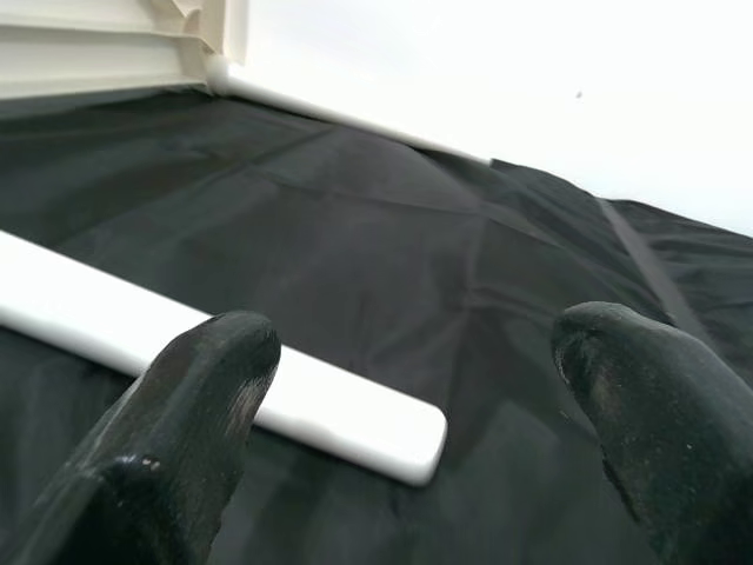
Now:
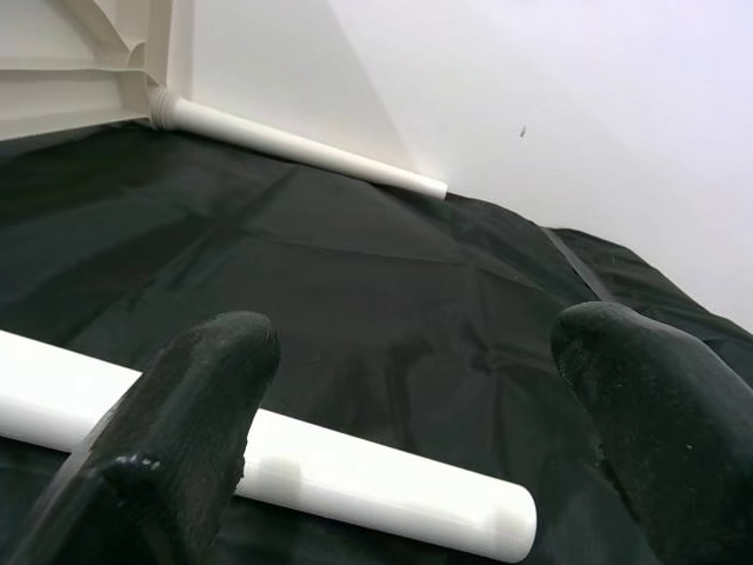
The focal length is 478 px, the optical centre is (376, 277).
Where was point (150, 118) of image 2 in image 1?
[206, 84]
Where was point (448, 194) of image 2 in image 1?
[496, 161]
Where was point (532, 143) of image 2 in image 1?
[589, 105]
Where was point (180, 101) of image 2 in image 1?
[234, 68]
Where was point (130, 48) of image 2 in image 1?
[184, 14]
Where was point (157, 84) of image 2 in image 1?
[212, 50]
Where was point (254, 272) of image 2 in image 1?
[251, 206]
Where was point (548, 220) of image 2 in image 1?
[606, 192]
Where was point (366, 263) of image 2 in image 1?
[371, 209]
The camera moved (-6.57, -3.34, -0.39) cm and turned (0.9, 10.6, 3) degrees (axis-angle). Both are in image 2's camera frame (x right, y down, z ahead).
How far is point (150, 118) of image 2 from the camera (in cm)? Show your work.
Same point in image 1: (206, 84)
Lens distortion: small
Without the rotation = (206, 84) rotated by (-0.9, -10.6, -3) degrees = (89, 88)
Disparity in x = 89 − 150 = -61 px
Pixels from centre = 89 − 376 = -287 px
Depth = (focal length × move right − pixels from centre × move ahead) / disparity = (478 × (-6.57) − (-287) × (-0.39)) / (-61) = (-3140.46 − 111.93) / (-61) = -3252.39 / (-61) = 53.3 cm
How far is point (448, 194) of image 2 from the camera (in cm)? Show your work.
Same point in image 1: (496, 161)
Lens distortion: small
Without the rotation = (496, 161) rotated by (-0.9, -10.6, -3) degrees = (399, 168)
Disparity in x = 399 − 448 = -49 px
Pixels from centre = 399 − 376 = 23 px
Depth = (focal length × move right − pixels from centre × move ahead) / disparity = (478 × (-6.57) − 23 × (-0.39)) / (-49) = (-3140.46 − (-8.97)) / (-49) = -3131.49 / (-49) = 63.9 cm
